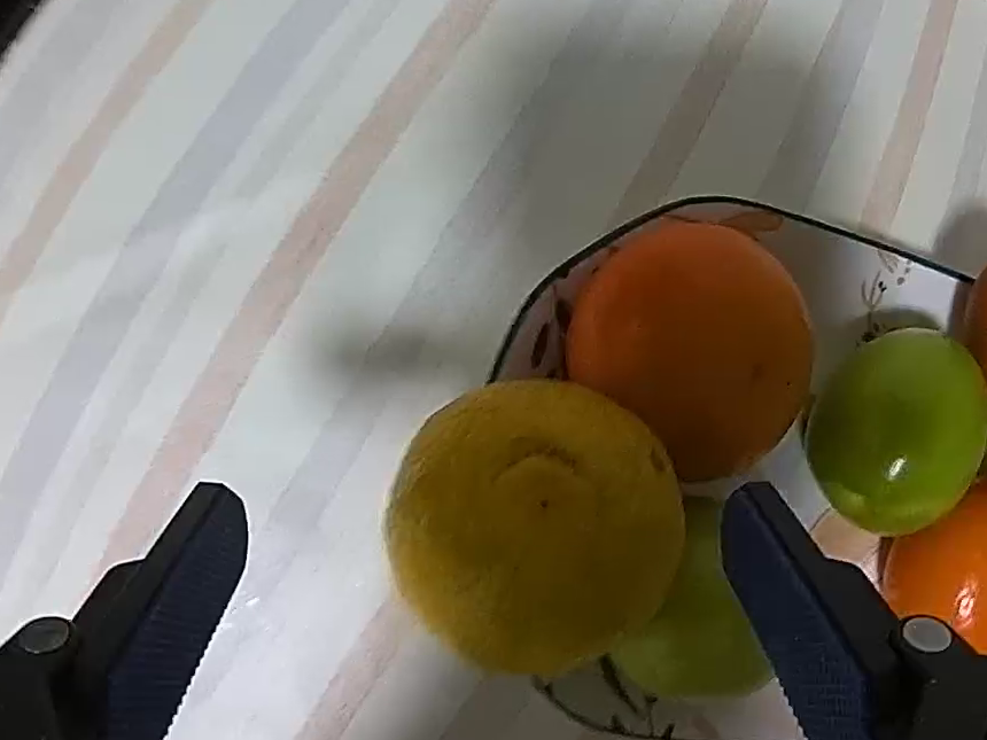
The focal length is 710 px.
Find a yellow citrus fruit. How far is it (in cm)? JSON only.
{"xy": [535, 519], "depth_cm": 11.9}
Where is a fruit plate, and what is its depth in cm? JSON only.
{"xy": [861, 286], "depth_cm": 19.9}
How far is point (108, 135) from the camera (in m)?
0.208
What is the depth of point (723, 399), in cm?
15.2
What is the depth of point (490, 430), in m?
0.129
